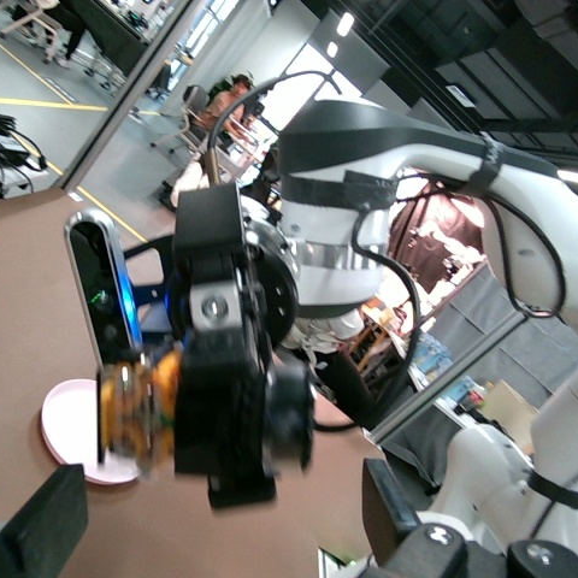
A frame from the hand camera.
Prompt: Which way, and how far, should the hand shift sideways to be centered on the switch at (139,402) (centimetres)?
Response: Left by 4.5 cm

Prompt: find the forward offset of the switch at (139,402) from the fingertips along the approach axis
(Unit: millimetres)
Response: Approx. 54 mm

